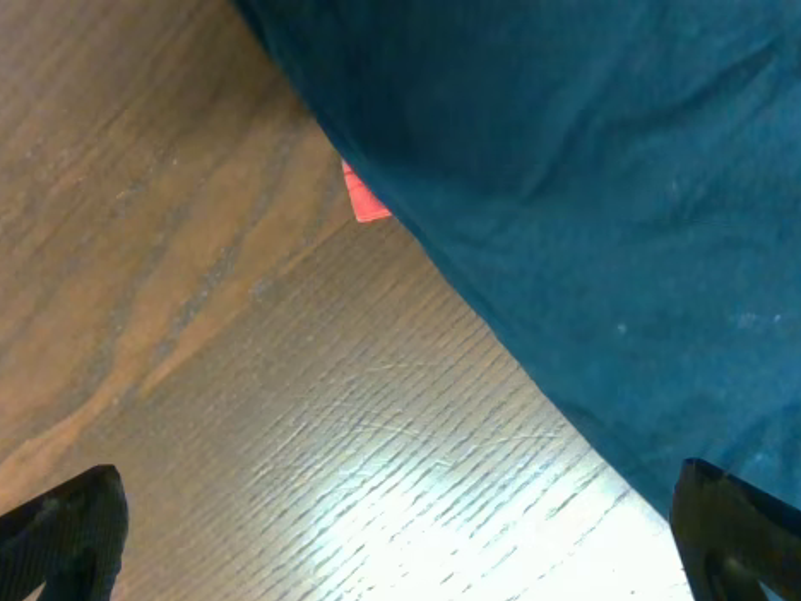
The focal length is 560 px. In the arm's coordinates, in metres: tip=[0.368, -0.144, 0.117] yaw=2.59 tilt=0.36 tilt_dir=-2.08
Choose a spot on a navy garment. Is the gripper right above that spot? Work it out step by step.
Navy garment: pixel (656, 163)
Where the gripper would land: (400, 372)
Offset right in the picture ≈ 0.094 m
Offset up in the picture ≈ 0.079 m
Picture right, in the arm's axes = (cos(yaw), sin(yaw)) = (cos(2.59), sin(2.59)) = (-0.852, 0.524)
Picture up, in the arm's axes = (-sin(yaw), cos(yaw)) = (-0.524, -0.852)
Move = offset right · picture right + offset up · picture up = 0.094 · (-0.852, 0.524) + 0.079 · (-0.524, -0.852) = (-0.121, -0.018) m
Goal = tip + move = (0.368, -0.144) + (-0.121, -0.018) = (0.247, -0.162) m
Length of the move = √((-0.121)² + (-0.018)²) = 0.122 m
Lined up (within 0.02 m)? 0.122 ≥ 0.02, so no
